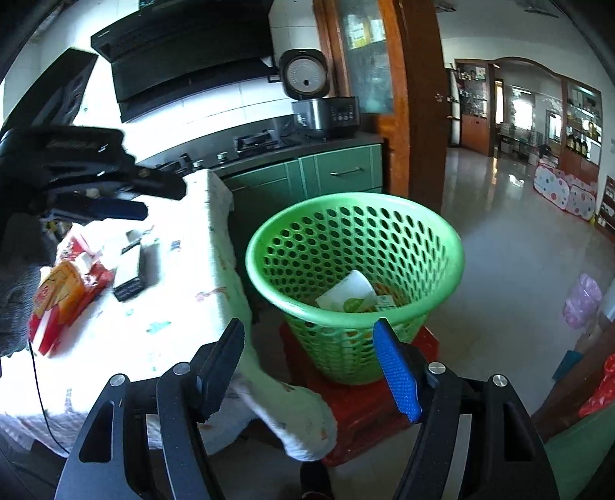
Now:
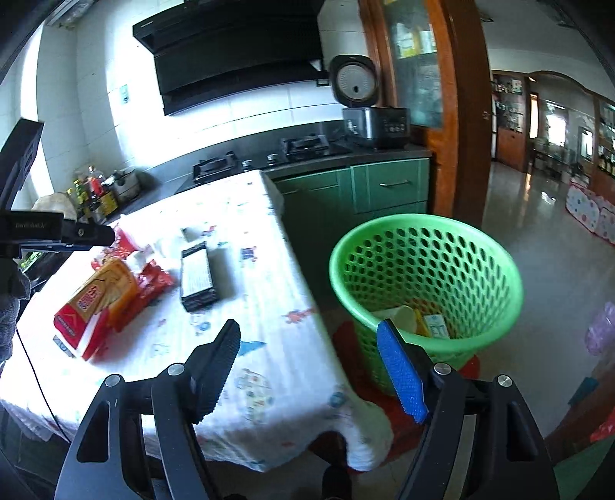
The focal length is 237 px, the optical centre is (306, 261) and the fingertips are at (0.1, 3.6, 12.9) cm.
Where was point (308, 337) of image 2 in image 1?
[209, 314]
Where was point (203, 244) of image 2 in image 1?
[139, 240]
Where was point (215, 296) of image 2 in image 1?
[140, 285]
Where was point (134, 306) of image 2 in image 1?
[81, 303]
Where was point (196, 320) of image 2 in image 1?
[125, 308]
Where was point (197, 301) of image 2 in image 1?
[125, 290]
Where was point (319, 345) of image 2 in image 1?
[218, 321]
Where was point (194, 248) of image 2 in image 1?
[131, 245]
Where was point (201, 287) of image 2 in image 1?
[129, 278]
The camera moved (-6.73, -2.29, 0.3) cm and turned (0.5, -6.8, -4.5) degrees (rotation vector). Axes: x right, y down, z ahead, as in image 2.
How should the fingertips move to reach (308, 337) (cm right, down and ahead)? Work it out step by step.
Match in image 1: (209, 314)
Lens distortion: too large to triangulate
Depth by eye ≈ 19.6 cm
Right of the camera ≈ 0.2 cm
Down from the camera ≈ 6.5 cm
Offset = (right, down, depth) − fingertips = (0.2, 6.5, 19.6) − (0.1, 3.6, 12.9) = (0.1, 2.9, 6.7) cm
Between the fingers? no
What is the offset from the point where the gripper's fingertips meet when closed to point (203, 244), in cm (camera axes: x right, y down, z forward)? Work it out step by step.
Match in image 1: (139, 240)
Lens distortion: too large to triangulate
Depth by eye ≈ 32.6 cm
Right of the camera ≈ -15.1 cm
Down from the camera ≈ -2.6 cm
Offset = (right, down, depth) − fingertips = (-15.1, -2.6, 32.6) − (0.1, 3.6, 12.9) = (-15.2, -6.2, 19.7) cm
Between the fingers? no
